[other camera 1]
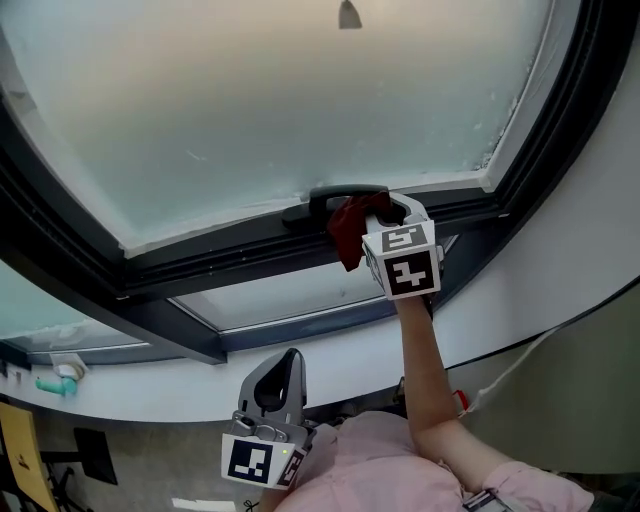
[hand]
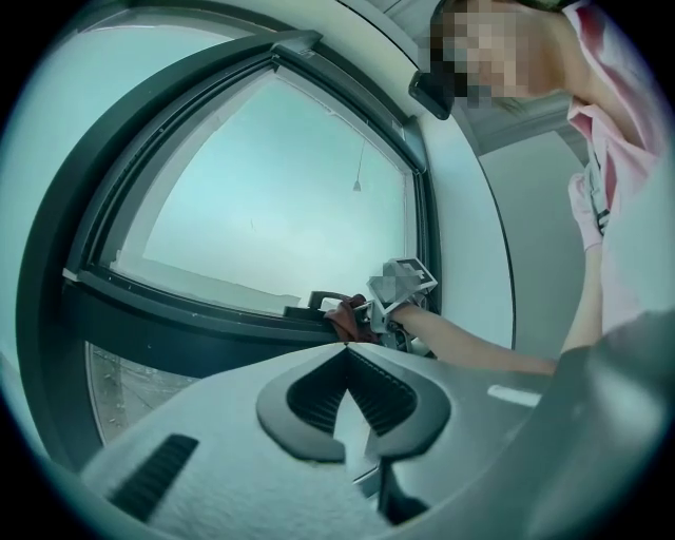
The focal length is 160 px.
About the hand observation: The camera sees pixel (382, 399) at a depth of 7.2 cm.
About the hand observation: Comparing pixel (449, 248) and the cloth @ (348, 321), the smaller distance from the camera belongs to the cloth @ (348, 321).
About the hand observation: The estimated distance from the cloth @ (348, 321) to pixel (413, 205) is 60.7 cm.
